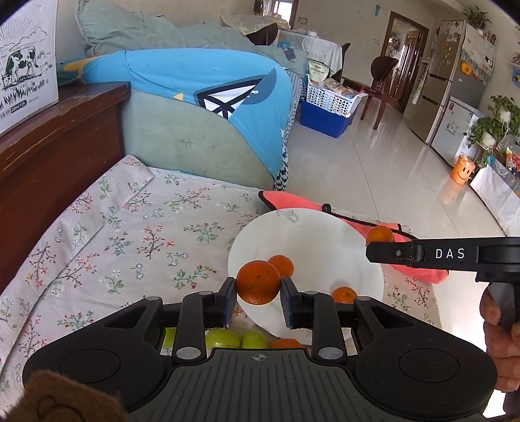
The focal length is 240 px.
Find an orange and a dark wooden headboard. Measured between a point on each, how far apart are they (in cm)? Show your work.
Orange: at (259, 281), depth ≈ 14.1 cm
Dark wooden headboard: at (80, 128), depth ≈ 27.4 cm
Offset in the image plane ≈ 33.0 cm
Depth offset = 27.4 - 14.1 = 13.3 cm
Distance = √(offset in the image plane² + depth offset²) = √(33.0² + 13.3²) = 35.6 cm
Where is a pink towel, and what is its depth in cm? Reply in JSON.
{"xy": [275, 200], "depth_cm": 38.3}
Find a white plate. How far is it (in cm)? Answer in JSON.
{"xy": [325, 251], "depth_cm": 33.6}
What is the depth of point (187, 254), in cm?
31.0
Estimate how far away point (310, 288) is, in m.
0.293
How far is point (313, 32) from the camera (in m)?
1.839
